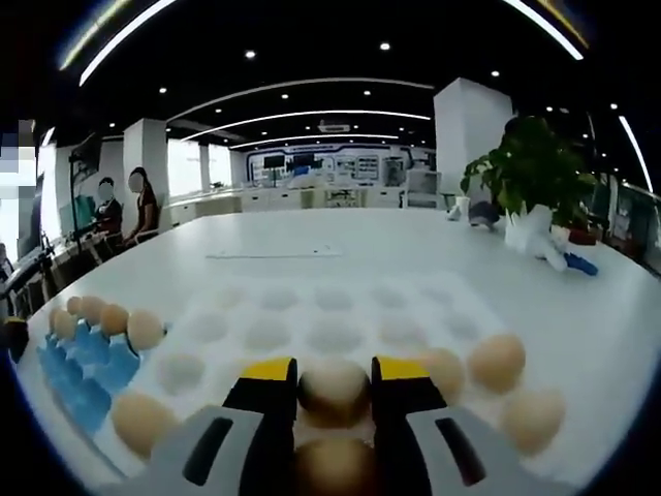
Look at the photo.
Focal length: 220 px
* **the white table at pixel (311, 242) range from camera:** 0.50 m.
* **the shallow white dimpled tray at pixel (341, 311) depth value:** 0.19 m.
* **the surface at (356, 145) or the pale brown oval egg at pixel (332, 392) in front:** The pale brown oval egg at pixel (332, 392).
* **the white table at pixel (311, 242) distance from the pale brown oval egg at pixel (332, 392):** 0.43 m.
